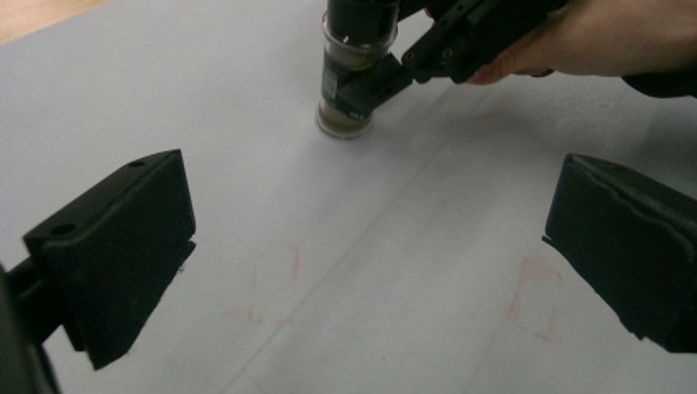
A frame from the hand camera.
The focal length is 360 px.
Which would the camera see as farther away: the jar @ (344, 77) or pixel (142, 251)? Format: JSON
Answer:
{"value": "jar @ (344, 77)"}
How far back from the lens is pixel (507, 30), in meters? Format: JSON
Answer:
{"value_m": 0.171}
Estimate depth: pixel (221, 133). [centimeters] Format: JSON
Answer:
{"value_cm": 24.4}
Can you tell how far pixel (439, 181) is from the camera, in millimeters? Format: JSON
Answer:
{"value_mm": 244}
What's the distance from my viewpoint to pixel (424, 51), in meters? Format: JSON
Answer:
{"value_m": 0.182}
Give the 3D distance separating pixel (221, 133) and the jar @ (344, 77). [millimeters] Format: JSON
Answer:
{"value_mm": 97}
